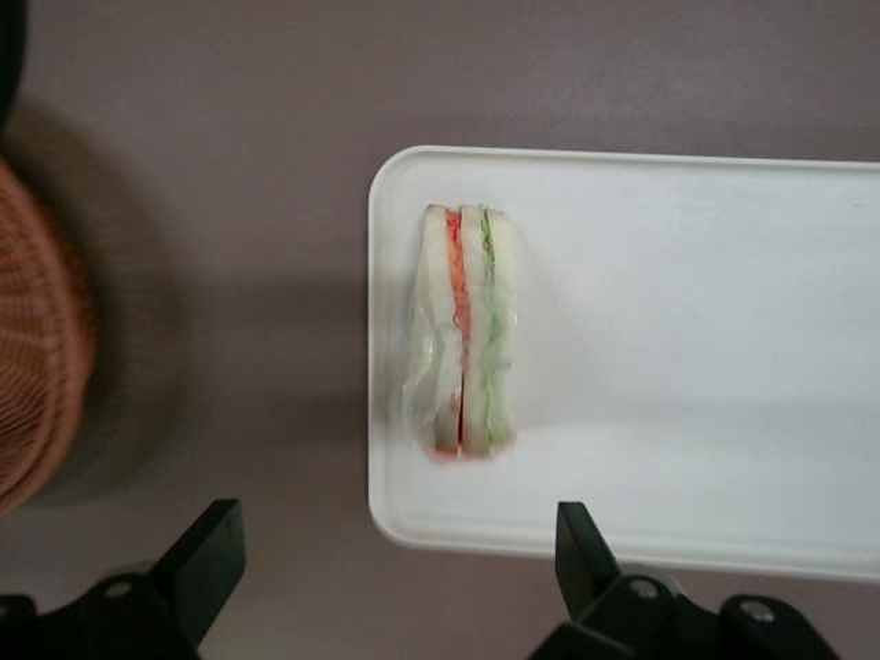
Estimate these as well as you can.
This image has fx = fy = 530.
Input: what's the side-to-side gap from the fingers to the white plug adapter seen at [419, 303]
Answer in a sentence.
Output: I can't see the white plug adapter here.
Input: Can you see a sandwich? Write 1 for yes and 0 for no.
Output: 1
